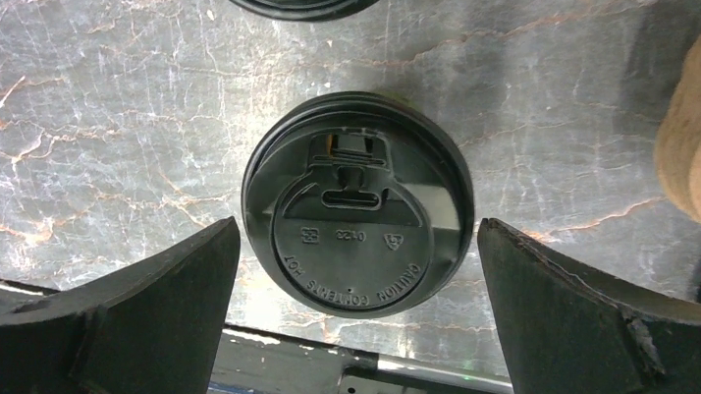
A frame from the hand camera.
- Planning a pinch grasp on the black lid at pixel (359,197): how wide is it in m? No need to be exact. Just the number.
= 0.08
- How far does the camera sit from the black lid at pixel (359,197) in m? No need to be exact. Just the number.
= 0.15
